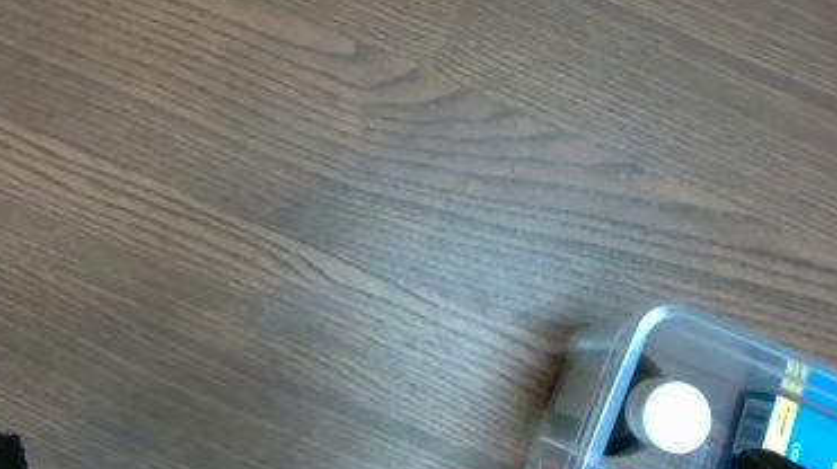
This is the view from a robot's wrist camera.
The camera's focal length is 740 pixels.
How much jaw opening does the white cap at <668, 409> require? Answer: About 3.4 cm
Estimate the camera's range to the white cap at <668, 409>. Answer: About 30.5 cm
